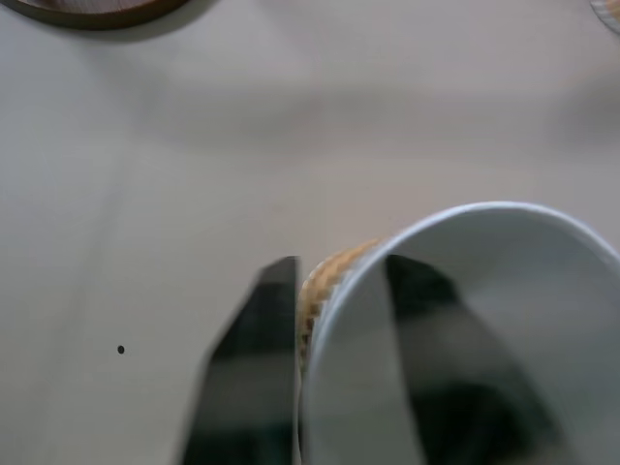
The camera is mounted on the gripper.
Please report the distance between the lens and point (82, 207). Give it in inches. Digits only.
5.6
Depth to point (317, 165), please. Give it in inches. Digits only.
6.2
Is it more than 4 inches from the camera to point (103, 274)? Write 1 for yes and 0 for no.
1
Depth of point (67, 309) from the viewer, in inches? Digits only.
5.6
